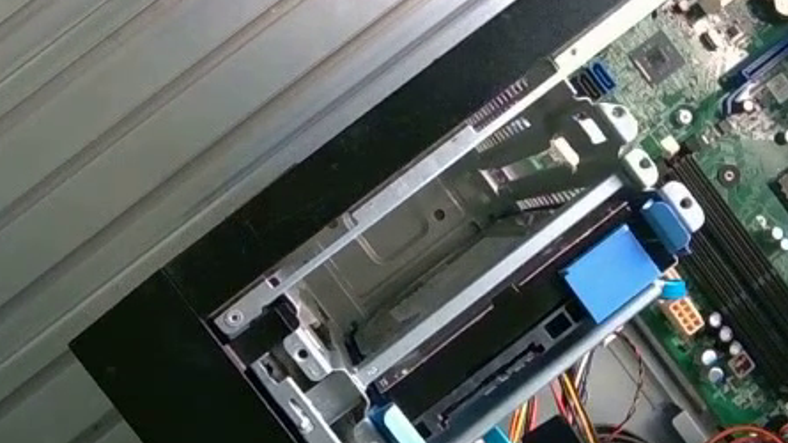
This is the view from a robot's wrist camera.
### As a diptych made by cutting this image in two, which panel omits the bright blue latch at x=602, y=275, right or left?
left

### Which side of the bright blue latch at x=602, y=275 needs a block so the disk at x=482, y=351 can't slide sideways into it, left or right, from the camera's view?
left

